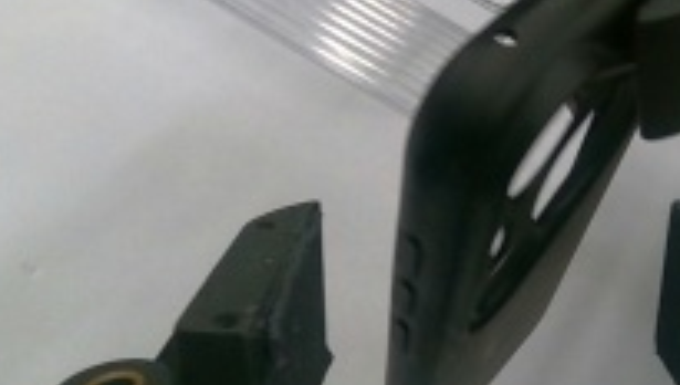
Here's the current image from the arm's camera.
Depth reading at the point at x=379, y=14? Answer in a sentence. Looking through the camera, the point at x=379, y=14 is about 40 cm away.
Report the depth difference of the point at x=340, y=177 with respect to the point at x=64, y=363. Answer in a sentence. From the camera, the point at x=340, y=177 is more distant than the point at x=64, y=363 by 8 cm.
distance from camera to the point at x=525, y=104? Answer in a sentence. Looking through the camera, the point at x=525, y=104 is about 10 cm away.
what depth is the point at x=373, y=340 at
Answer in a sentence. Measured from the camera, the point at x=373, y=340 is 26 cm away.
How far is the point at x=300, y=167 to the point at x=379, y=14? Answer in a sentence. The vector from the point at x=300, y=167 to the point at x=379, y=14 has a length of 13 cm.
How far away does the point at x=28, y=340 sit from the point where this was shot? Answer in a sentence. The point at x=28, y=340 has a depth from the camera of 23 cm.
